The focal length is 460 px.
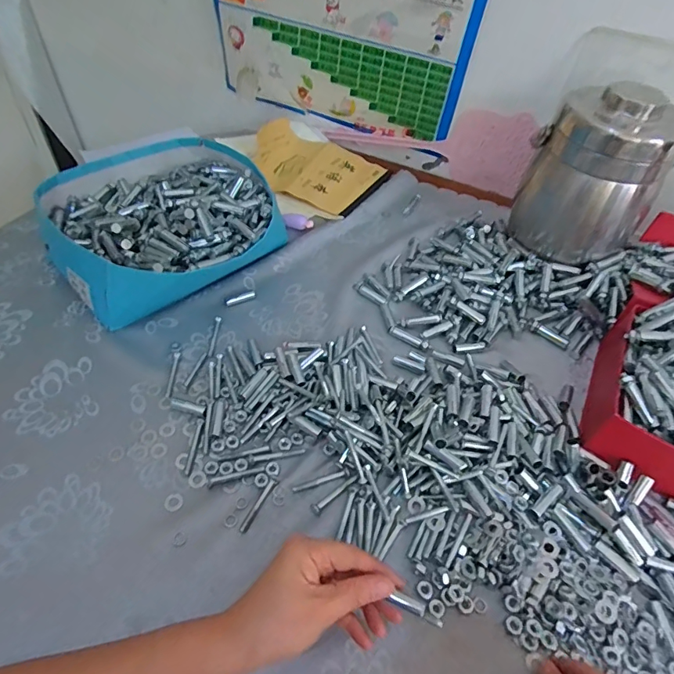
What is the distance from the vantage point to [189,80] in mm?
1344

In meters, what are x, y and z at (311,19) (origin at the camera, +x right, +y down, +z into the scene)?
(-0.042, -0.526, 0.746)

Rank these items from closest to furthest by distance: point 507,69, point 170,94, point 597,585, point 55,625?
point 55,625 < point 597,585 < point 507,69 < point 170,94

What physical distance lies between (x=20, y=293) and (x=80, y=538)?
344mm

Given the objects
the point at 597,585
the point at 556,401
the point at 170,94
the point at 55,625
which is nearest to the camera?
the point at 55,625

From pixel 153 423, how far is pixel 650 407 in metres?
0.48

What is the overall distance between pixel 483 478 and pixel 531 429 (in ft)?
0.27

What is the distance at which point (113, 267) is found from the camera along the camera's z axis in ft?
1.61

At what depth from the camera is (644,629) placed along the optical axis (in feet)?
1.24

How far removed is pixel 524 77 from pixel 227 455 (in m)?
0.69

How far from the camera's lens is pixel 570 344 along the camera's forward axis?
58.6 cm

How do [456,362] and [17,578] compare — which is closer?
[17,578]

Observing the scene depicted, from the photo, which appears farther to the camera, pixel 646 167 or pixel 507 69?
pixel 507 69

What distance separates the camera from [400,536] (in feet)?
1.36

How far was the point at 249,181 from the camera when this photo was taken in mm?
631

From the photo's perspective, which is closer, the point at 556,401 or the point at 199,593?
the point at 199,593

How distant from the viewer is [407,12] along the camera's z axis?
68.4 cm

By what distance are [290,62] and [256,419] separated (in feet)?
2.19

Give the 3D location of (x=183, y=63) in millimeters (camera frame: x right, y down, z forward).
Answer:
(-452, -804, 1317)

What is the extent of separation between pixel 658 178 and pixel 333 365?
45.3 centimetres

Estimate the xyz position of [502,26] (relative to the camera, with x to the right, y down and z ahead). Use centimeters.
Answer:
(24.3, -45.6, 66.7)

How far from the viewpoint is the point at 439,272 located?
0.63 meters

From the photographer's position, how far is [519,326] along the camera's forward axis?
59.4cm
